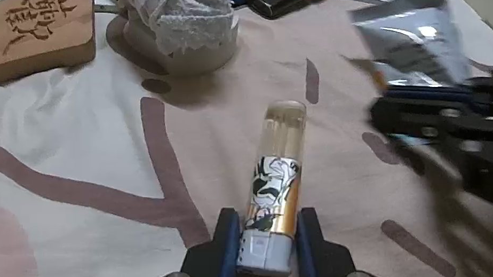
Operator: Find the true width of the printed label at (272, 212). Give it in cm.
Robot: 1.7 cm
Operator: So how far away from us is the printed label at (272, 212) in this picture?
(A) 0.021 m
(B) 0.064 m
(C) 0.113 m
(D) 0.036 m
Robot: (C) 0.113 m
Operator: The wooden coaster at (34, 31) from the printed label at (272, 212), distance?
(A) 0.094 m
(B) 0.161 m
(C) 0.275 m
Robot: (B) 0.161 m
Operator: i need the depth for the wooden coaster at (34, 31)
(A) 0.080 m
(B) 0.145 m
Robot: (B) 0.145 m
